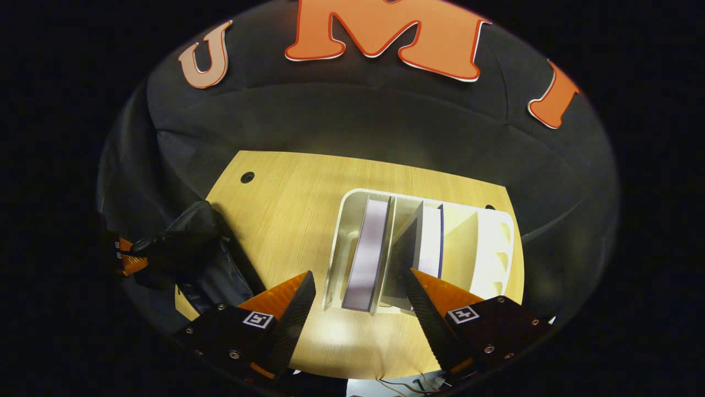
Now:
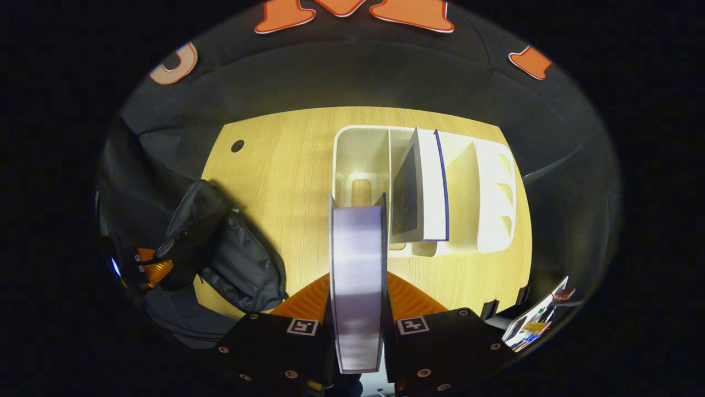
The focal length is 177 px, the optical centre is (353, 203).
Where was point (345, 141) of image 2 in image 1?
[352, 201]
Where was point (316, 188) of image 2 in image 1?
[317, 240]
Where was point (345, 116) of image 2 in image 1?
[355, 169]
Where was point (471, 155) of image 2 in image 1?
[473, 226]
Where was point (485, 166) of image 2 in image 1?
[485, 236]
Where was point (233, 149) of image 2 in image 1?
[243, 179]
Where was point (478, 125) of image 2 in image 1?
[485, 186]
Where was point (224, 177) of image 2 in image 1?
[229, 204]
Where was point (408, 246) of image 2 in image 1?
[397, 305]
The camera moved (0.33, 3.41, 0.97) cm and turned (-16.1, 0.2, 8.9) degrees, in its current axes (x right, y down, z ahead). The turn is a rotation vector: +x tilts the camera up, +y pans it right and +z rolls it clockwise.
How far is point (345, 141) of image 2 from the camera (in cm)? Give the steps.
Match in image 1: (352, 201)
Lens distortion: too large to triangulate
Estimated depth ~ 28.8 cm
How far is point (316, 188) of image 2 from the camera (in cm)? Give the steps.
Match in image 1: (317, 240)
Lens distortion: small
Without the rotation = (317, 240) rotated by (16.1, -0.2, -8.9) degrees = (319, 195)
Shift in y = 195 - 188 = 7 px, too small to triangulate
Estimated depth ~ 43.4 cm
